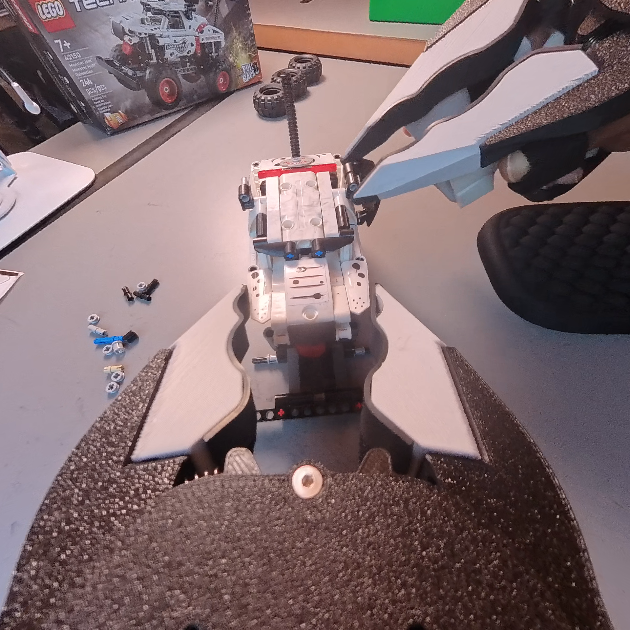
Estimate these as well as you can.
Say the depth of point [10, 304].
Approx. 24.0 centimetres
Say the depth of point [11, 425].
Approx. 18.5 centimetres
Say the depth of point [311, 352].
Approx. 15.9 centimetres
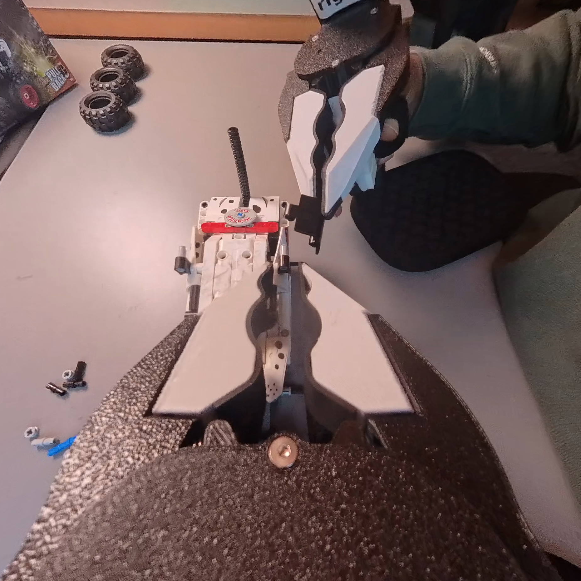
Say the depth of point [508, 379].
Approx. 21.5 centimetres
Say the depth of point [438, 12].
Approx. 66.4 centimetres
Say the depth of point [541, 162].
Approx. 32.7 centimetres
